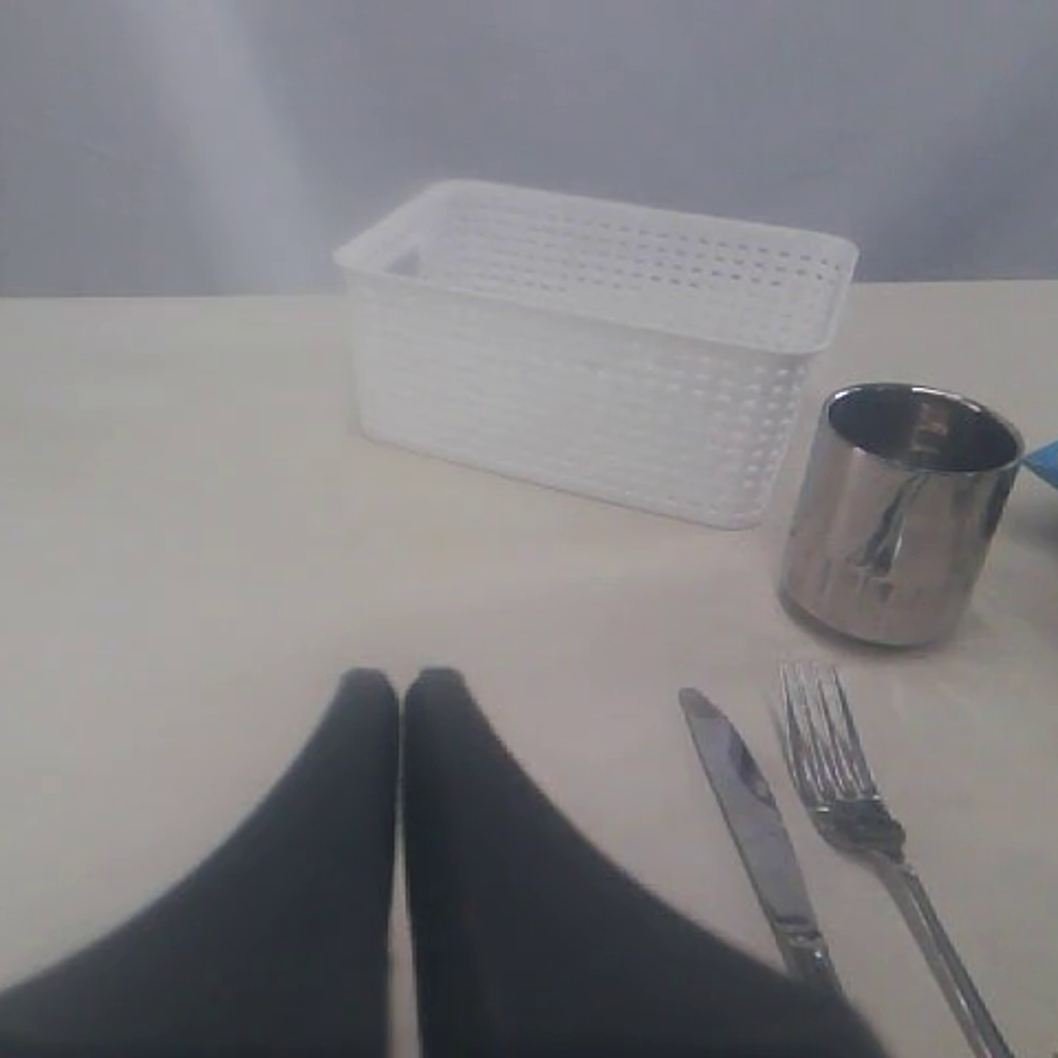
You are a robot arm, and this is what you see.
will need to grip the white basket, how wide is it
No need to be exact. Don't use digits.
Twenty centimetres
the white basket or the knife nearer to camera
The knife
